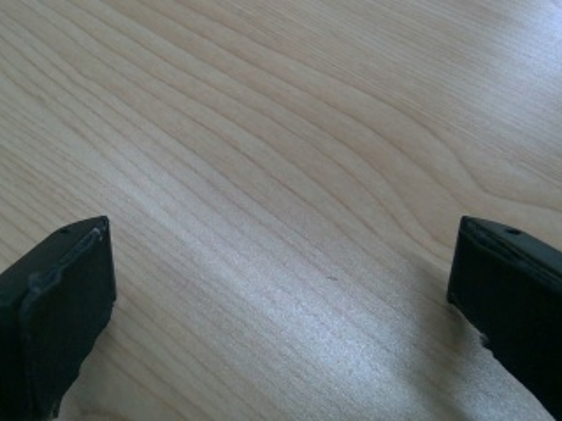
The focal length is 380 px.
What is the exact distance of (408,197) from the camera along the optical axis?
12.1 cm

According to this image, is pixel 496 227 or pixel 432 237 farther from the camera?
pixel 432 237

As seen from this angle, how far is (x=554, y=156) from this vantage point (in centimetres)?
13.1

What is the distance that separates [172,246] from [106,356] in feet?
0.111

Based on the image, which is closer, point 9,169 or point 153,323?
point 153,323

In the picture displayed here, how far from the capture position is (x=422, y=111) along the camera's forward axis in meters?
0.139

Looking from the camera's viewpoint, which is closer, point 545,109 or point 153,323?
point 153,323

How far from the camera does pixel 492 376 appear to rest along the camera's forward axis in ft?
0.319

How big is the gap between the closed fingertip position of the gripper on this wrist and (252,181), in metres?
0.020

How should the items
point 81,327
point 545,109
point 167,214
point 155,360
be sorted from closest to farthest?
point 81,327 < point 155,360 < point 167,214 < point 545,109

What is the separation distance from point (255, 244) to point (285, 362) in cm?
3.3

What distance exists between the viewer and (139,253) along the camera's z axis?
0.354ft

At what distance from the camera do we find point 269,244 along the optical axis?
11.1 cm

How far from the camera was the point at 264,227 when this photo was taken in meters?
0.114

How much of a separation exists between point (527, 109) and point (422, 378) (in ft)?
0.336

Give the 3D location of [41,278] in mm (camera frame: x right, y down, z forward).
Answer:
(-39, 11, 59)

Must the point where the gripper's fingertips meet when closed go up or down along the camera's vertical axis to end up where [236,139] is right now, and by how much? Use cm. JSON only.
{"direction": "up", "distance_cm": 3.1}

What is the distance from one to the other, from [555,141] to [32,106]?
0.184m

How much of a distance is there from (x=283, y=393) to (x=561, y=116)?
13.1cm

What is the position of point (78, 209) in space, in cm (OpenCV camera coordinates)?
(-6.3, 0.0, 11.4)

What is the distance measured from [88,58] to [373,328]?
0.145 meters

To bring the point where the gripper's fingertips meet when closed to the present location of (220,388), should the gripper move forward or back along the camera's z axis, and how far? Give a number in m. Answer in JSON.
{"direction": "back", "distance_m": 0.021}

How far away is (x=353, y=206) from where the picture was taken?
0.390ft

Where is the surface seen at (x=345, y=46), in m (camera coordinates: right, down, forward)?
(0.025, -0.066, 0.155)

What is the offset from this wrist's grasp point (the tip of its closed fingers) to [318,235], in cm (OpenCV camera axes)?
(1.2, 0.1, 0.1)

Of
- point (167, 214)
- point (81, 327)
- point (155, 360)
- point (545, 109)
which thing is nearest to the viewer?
point (81, 327)

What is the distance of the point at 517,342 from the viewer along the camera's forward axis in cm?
7.3
